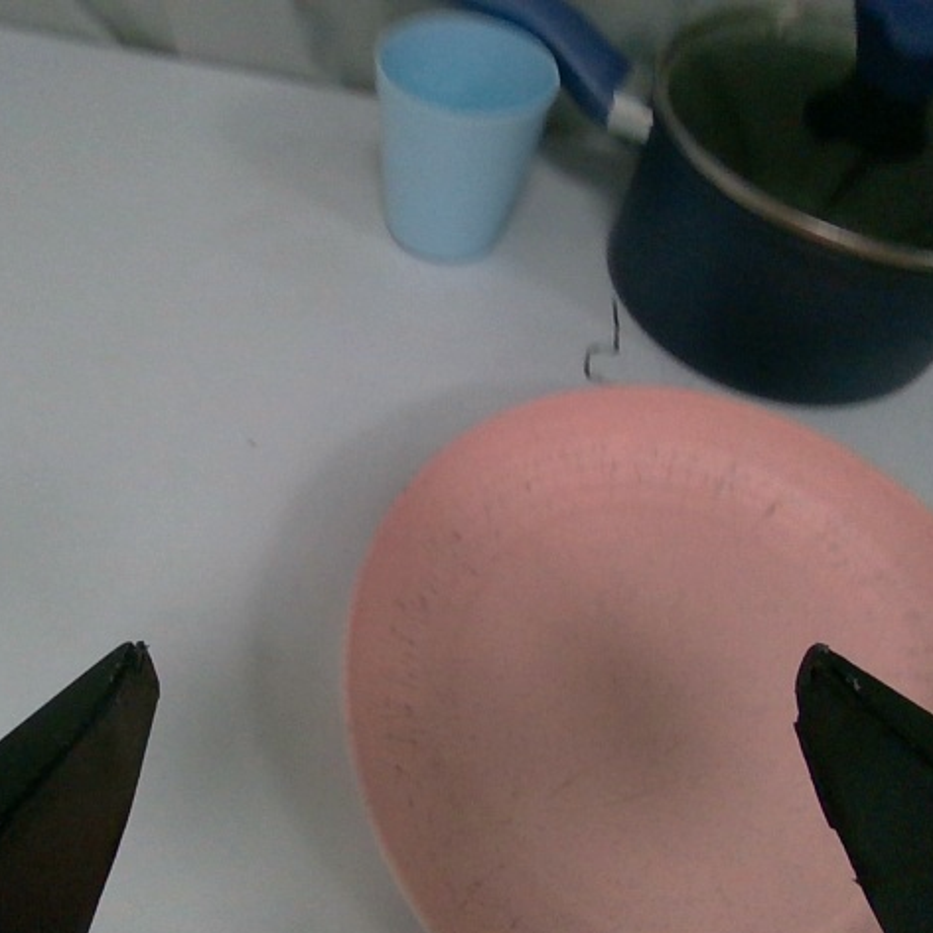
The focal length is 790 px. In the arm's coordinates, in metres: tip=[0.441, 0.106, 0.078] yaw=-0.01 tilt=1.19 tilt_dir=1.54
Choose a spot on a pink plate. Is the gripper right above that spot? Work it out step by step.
Pink plate: pixel (600, 586)
Spot straight below the gripper: (365, 900)
Error right in the image: about 0.082 m
Error up in the image: about 0.105 m
Image right, in the arm's axes = (cos(yaw), sin(yaw)) = (cos(-0.01), sin(-0.01)) = (1.000, -0.010)
Image up, in the arm's axes = (-sin(yaw), cos(yaw)) = (0.010, 1.000)
Move = error right * image right + error up * image up = 0.082 * (1.000, -0.010) + 0.105 * (0.010, 1.000) = (0.083, 0.104) m
Target = tip + move = (0.441, 0.106) + (0.083, 0.104) = (0.524, 0.210) m
Length of the move = sqrt(0.083^2 + 0.104^2) = 0.133 m
Lined up (within 0.02 m)? 0.133 >= 0.02, so no
